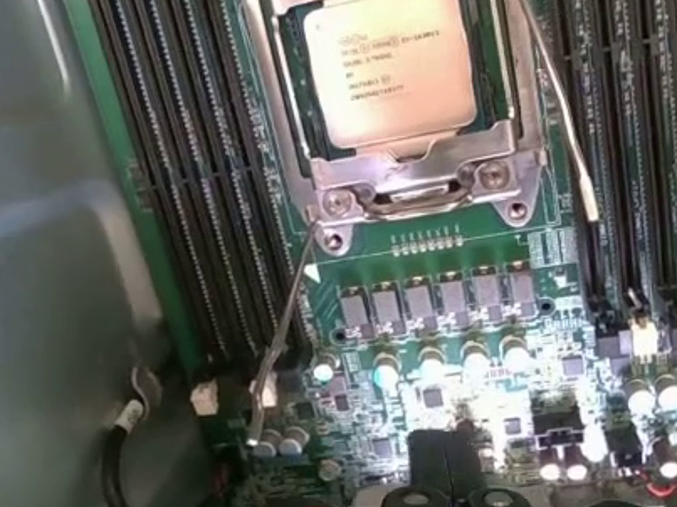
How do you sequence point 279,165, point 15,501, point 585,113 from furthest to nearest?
1. point 279,165
2. point 585,113
3. point 15,501

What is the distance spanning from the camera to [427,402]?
0.216 m

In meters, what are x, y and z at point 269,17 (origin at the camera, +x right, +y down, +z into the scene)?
(-0.019, -0.065, 0.185)

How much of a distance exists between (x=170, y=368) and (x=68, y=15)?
11.3 centimetres

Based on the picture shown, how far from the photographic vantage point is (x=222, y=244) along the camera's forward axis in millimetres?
212

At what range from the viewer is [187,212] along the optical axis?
0.684ft

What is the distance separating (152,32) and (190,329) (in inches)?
3.69

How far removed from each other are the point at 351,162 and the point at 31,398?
103mm

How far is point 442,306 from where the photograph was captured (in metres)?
0.203

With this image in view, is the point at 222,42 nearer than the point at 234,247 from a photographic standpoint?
Yes

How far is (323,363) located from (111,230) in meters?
0.078

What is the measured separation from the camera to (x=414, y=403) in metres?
0.218

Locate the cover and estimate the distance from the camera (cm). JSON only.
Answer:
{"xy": [412, 182], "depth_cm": 18.8}

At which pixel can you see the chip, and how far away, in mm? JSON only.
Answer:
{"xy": [392, 61], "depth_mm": 178}

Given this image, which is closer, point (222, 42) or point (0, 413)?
point (0, 413)

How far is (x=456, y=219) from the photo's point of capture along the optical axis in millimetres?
195

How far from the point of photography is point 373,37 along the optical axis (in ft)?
0.581

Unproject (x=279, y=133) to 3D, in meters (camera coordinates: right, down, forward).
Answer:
(-0.017, -0.035, 0.198)

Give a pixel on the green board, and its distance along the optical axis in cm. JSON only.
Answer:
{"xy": [405, 250], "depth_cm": 20.1}

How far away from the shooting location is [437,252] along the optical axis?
0.200 metres
